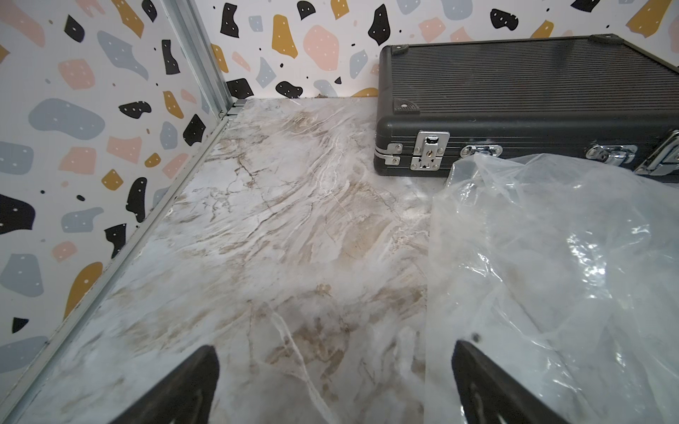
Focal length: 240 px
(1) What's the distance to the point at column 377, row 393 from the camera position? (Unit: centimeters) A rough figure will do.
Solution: The point at column 377, row 393 sits about 14 centimeters away.
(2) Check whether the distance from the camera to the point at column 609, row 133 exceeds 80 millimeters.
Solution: yes
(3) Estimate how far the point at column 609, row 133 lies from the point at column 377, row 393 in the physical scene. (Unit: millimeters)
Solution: Roughly 256 millimeters in a straight line.
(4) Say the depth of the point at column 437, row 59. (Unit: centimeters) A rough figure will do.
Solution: 29 centimeters or so.
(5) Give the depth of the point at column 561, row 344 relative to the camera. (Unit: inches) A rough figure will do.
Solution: Somewhere near 6 inches.
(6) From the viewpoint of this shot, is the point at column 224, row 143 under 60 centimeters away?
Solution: yes
